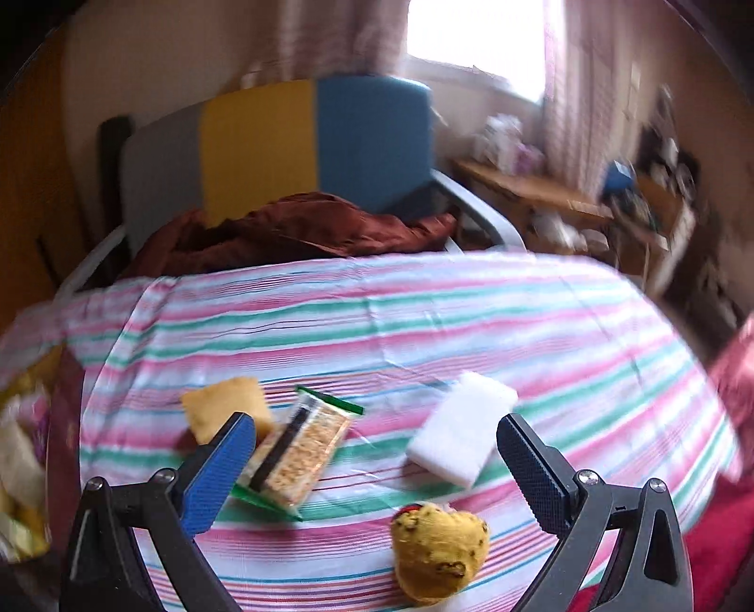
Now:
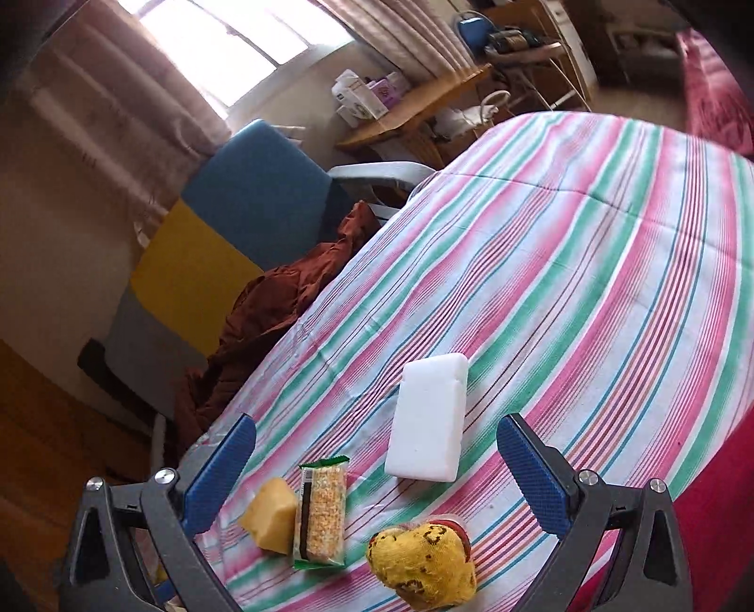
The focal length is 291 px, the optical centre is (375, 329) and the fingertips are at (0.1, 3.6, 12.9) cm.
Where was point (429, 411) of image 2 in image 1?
[478, 420]
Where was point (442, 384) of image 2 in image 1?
[498, 407]
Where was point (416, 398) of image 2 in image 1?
[468, 402]
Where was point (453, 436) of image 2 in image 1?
[490, 452]
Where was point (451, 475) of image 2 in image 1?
[471, 482]
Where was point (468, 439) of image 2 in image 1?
[490, 460]
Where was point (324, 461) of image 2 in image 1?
[332, 400]
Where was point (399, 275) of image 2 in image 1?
[474, 300]
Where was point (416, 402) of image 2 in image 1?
[467, 406]
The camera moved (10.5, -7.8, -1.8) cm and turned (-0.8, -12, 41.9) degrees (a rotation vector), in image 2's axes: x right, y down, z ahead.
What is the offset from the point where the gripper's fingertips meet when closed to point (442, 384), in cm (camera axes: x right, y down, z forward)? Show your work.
Same point in image 1: (498, 407)
Lens distortion: too large to triangulate
Depth ≈ 21.0 cm
Right of the camera ≈ 5.0 cm
Down from the camera ≈ 4.1 cm
Offset = (right, down, depth) − fingertips = (5.0, 4.1, 21.0) − (0.1, 3.6, 12.9) = (4.9, 0.5, 8.1) cm
If I closed now, would that point be between the fingertips? no
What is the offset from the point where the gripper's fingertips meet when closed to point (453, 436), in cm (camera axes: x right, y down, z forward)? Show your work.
Same point in image 1: (490, 452)
Lens distortion: too large to triangulate
Depth ≈ 18.6 cm
Right of the camera ≈ 5.4 cm
Down from the camera ≈ 7.3 cm
Offset = (right, down, depth) − fingertips = (5.4, 7.3, 18.6) − (0.1, 3.6, 12.9) = (5.3, 3.7, 5.7) cm
If I closed now, would that point be between the fingertips? no
